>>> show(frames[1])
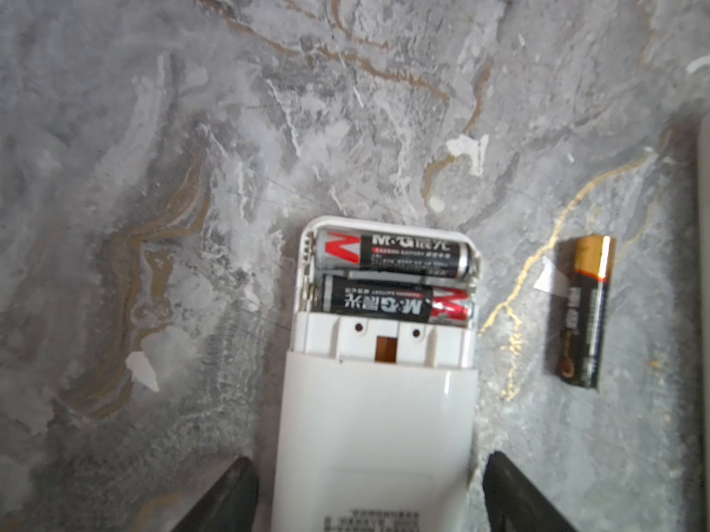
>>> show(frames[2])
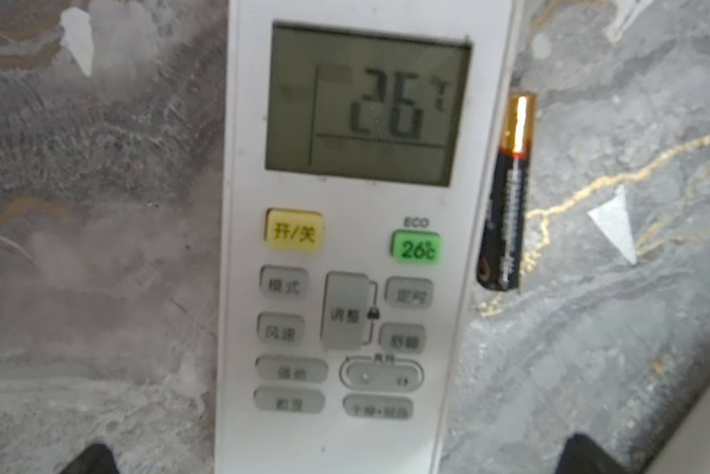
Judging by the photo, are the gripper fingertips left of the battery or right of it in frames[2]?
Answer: Left
